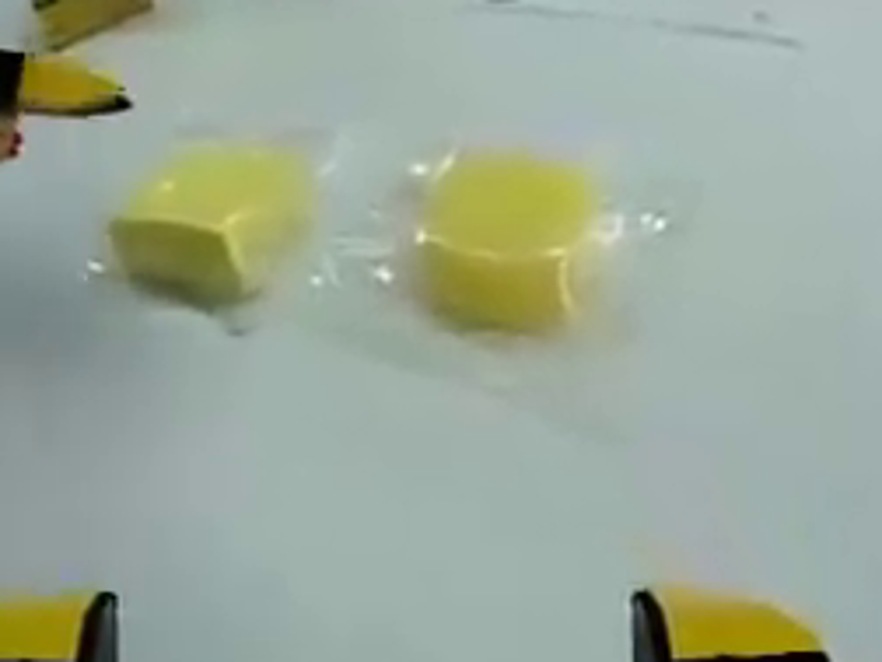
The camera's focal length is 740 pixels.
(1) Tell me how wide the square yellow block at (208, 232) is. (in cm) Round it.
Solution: 10 cm
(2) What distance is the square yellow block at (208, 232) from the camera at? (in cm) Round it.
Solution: 34 cm
